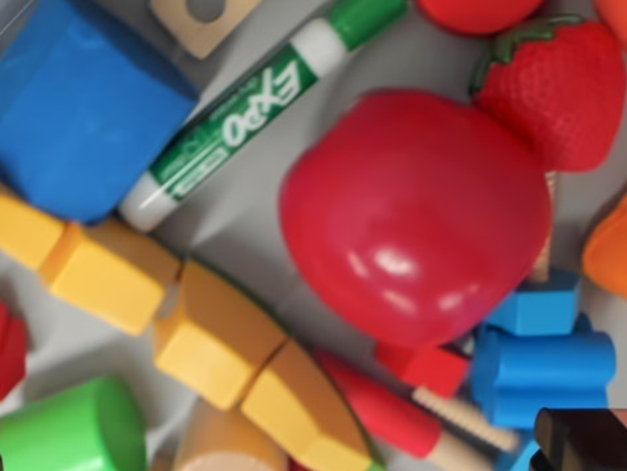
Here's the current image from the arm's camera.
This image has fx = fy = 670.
So how far away from us is point column 415, row 388 in this picture? Answer in a sentence. The depth is 11 inches.
What distance is there between point column 263, row 199 and point column 407, row 220? Tell me briefly. Somewhere around 3 inches.
what is distance between point column 415, row 388 and point column 310, row 357
Tell me briefly. Roughly 2 inches in a straight line.
